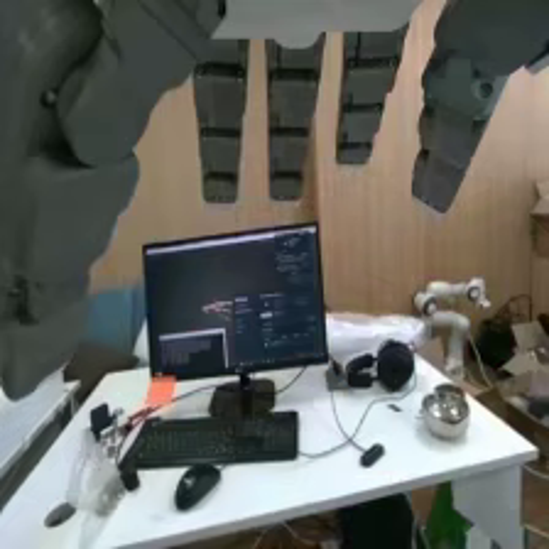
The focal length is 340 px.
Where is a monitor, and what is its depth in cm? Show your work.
Pixel: (236, 300)
Endpoints: (148, 325), (324, 312)
Size in pixels = √((324 − 148)² + (325 − 312)²) = 176 px
Real size ≈ 53.8 cm
Depth = focal length × real size / size in pixels = 340 × 53.8 / 176 = 103.9 cm
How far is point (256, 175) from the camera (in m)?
2.722
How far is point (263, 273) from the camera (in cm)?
102.2
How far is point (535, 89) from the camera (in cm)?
291.0
